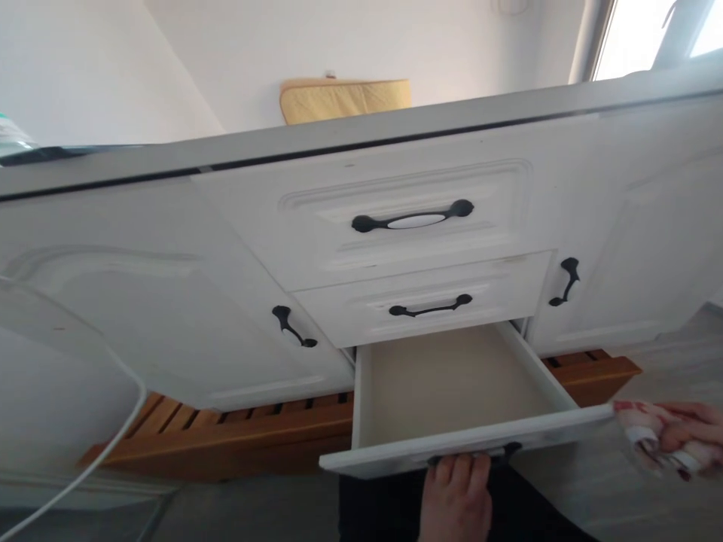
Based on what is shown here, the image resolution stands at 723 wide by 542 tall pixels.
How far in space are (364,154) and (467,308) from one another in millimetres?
340

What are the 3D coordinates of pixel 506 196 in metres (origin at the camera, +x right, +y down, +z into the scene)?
(0.163, -0.112, 0.236)

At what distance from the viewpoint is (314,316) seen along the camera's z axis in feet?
1.351

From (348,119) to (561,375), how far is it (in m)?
0.775

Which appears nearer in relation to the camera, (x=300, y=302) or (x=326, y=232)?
(x=326, y=232)

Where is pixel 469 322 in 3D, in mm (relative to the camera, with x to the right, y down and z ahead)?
(208, 134, 423)

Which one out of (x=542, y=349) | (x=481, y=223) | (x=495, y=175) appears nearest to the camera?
(x=495, y=175)

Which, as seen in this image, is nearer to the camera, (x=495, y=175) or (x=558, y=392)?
(x=495, y=175)

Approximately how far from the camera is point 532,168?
0.695 ft

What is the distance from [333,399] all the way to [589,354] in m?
0.726

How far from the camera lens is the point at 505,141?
0.643 feet

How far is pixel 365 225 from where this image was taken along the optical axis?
0.858 ft

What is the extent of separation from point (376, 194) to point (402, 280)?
16.1 centimetres

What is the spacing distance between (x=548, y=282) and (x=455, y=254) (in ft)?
0.692

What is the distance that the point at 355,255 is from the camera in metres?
0.300

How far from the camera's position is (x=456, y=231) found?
263mm

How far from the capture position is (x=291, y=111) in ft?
5.834

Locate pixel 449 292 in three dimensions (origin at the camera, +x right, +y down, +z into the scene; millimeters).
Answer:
(142, 46, 359)

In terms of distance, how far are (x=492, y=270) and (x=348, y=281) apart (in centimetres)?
21.6

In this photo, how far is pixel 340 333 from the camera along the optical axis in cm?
44.8

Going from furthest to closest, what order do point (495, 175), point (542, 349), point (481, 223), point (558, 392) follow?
point (542, 349) > point (558, 392) > point (481, 223) > point (495, 175)

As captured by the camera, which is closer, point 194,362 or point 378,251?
point 378,251

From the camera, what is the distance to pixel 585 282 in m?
0.354
